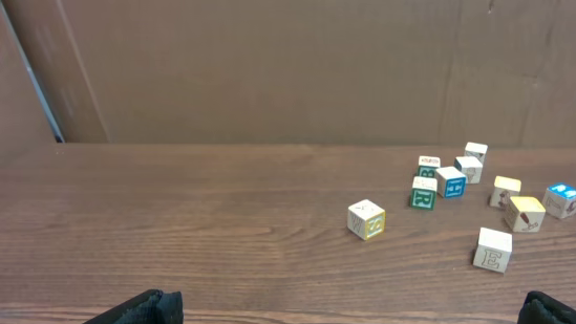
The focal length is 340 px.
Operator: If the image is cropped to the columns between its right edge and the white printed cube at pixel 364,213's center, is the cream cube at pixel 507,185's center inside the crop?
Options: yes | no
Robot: yes
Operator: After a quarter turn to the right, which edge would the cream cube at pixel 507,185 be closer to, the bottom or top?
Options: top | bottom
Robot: bottom
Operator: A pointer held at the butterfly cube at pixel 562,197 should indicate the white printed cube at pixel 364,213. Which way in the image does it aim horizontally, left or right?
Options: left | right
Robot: left
